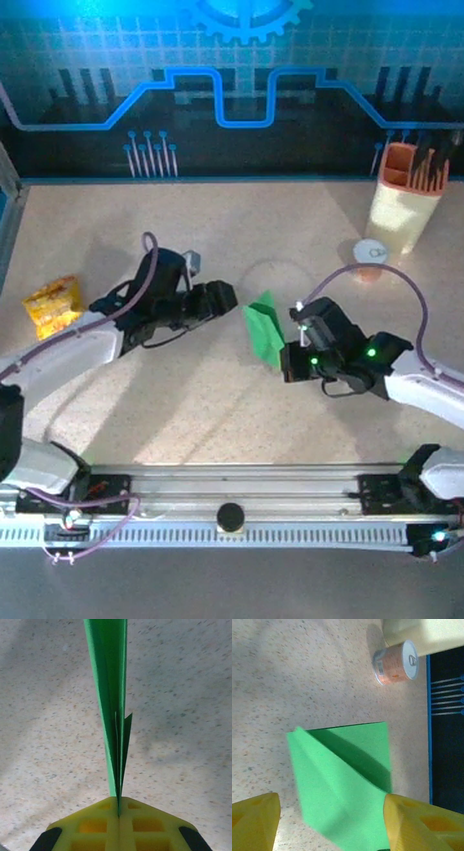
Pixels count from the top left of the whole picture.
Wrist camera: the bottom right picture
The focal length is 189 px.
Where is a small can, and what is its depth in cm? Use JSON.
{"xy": [396, 662], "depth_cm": 35.1}
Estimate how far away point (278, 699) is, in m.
0.231
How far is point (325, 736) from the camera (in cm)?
16.8
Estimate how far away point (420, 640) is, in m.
0.393
